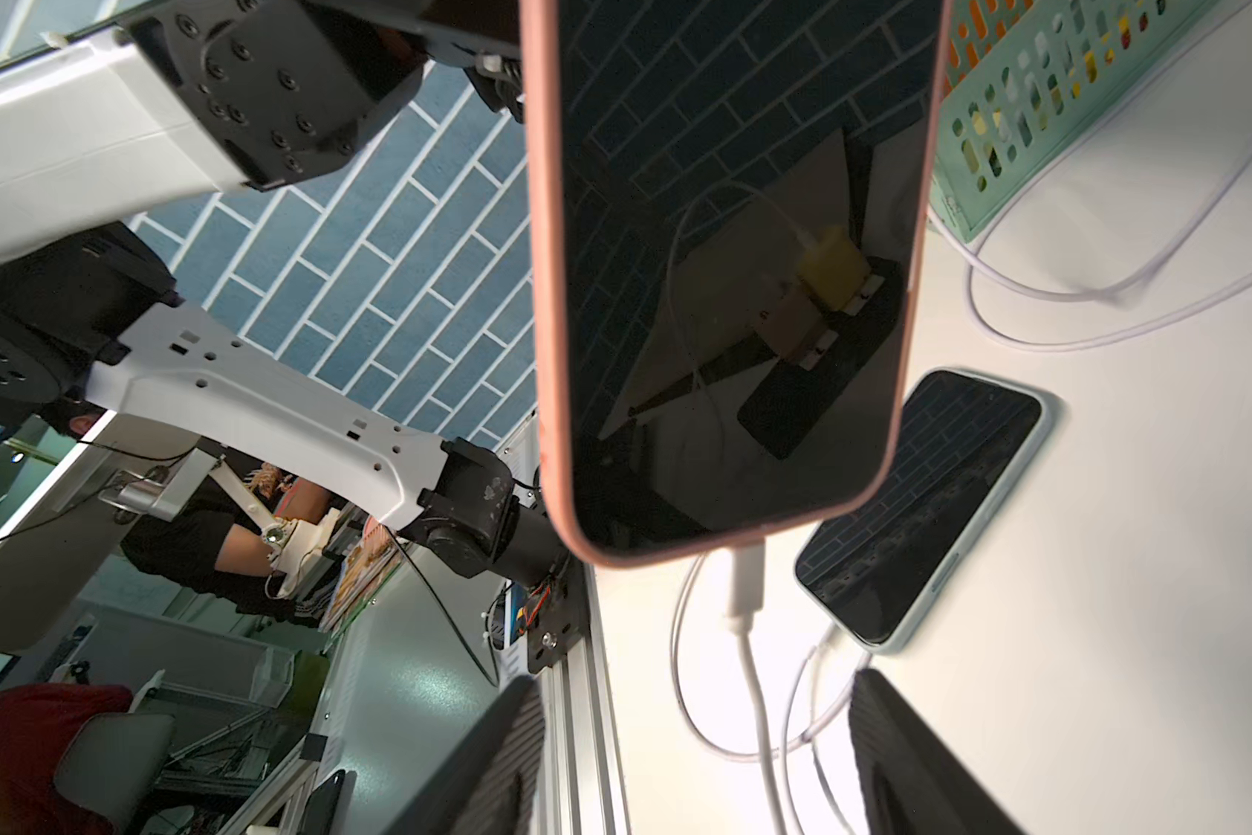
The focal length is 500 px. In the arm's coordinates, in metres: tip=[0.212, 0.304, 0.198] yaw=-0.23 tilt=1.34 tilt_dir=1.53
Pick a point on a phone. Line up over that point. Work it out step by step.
Phone: pixel (877, 563)
Spot straight below the gripper: below the picture
Gap right in the picture ~ -0.010 m
Gap up in the picture ~ 0.107 m
Picture right, in the arm's axes = (cos(yaw), sin(yaw)) = (cos(-0.23), sin(-0.23)) = (0.974, -0.228)
Picture up, in the arm's axes = (-sin(yaw), cos(yaw)) = (0.228, 0.974)
Move = gap right * picture right + gap up * picture up = -0.010 * (0.974, -0.228) + 0.107 * (0.228, 0.974) = (0.015, 0.106) m
New position = tip + move = (0.212, 0.304) + (0.015, 0.106) = (0.227, 0.410) m
Distance to move = sqrt(0.015**2 + 0.106**2) = 0.107 m
Already lined up (within 0.02 m)? 0.107 >= 0.02, so no
